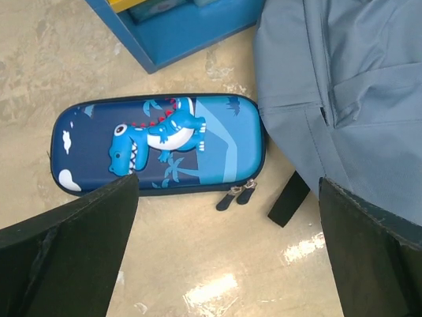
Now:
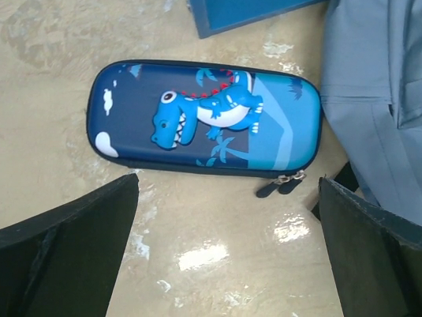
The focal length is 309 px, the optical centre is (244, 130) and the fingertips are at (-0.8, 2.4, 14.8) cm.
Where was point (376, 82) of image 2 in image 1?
[306, 89]
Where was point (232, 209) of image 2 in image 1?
[196, 225]
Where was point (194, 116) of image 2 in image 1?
[145, 144]
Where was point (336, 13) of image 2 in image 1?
[259, 35]
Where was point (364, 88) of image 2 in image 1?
[296, 96]
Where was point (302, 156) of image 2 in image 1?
[249, 166]
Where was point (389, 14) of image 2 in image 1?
[307, 28]
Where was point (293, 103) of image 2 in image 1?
[233, 119]
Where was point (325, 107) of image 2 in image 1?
[263, 119]
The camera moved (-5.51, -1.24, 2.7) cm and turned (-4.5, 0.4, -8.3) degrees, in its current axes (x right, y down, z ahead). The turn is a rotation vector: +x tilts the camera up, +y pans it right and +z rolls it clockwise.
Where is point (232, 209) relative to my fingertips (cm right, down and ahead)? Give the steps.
Same point in image 1: (196, 225)
Lens distortion: small
Without the rotation = (196, 225) rotated by (4.5, -0.4, 8.3) degrees = (184, 191)
Disparity in x = 184 - 232 = -48 px
Pixels from centre = 184 - 244 = -60 px
Depth = (focal length × move right - pixels from centre × move ahead) / disparity = (309 × (-5.51) - (-60) × 2.7) / (-48) = (-1702.59 - (-162)) / (-48) = -1540.59 / (-48) = 32.1 cm
Right of the camera = (x - centre x) × depth / focal length = (232 - 244) × 32.1 / 309 = -1.2 cm
Down from the camera = (y - centre y) × depth / focal length = (209 - 130) × 32.1 / 309 = 8.2 cm
Offset = (right, down, depth) - fingertips = (-1.2, 8.2, 32.1) - (-0.8, 2.4, 14.8) = (-0.4, 5.8, 17.3) cm
Is that point where the fingertips would close? no
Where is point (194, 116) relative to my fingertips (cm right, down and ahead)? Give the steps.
Same point in image 1: (145, 144)
Lens distortion: small
Without the rotation = (145, 144) rotated by (4.5, -0.4, 8.3) degrees = (143, 105)
Disparity in x = 143 - 194 = -51 px
Pixels from centre = 143 - 244 = -101 px
Depth = (focal length × move right - pixels from centre × move ahead) / disparity = (309 × (-5.51) - (-101) × 2.7) / (-51) = (-1702.59 - (-272.7)) / (-51) = -1429.89 / (-51) = 28.0 cm
Right of the camera = (x - centre x) × depth / focal length = (194 - 244) × 28.0 / 309 = -4.5 cm
Down from the camera = (y - centre y) × depth / focal length = (116 - 130) × 28.0 / 309 = -1.3 cm
Offset = (right, down, depth) - fingertips = (-4.5, -1.3, 28.0) - (-0.8, 2.4, 14.8) = (-3.7, -3.7, 13.2) cm
Is that point where the fingertips would close? no
